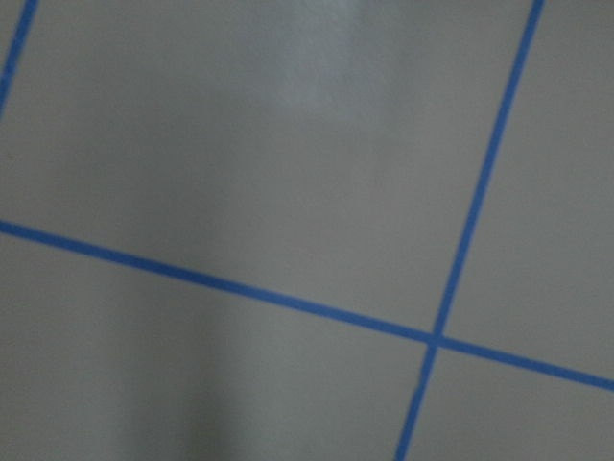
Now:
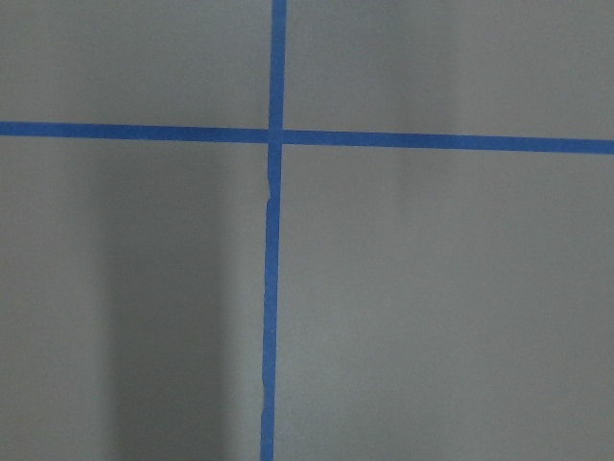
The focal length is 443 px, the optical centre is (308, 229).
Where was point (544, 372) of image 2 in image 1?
out of view
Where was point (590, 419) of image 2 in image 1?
out of view
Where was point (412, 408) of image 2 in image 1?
out of view
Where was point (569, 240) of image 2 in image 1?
out of view
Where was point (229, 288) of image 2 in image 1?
out of view
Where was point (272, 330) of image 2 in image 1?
out of view
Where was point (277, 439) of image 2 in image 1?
out of view
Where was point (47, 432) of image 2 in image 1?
out of view
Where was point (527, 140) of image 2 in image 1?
out of view
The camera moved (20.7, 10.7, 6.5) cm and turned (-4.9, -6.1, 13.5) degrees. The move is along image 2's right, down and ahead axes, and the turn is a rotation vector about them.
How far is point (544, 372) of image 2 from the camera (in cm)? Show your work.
Match in image 1: out of view, so can't triangulate
Depth by eye ≈ 33.7 cm
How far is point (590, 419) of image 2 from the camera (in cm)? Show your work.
Match in image 1: out of view, so can't triangulate
Depth by eye ≈ 34.1 cm
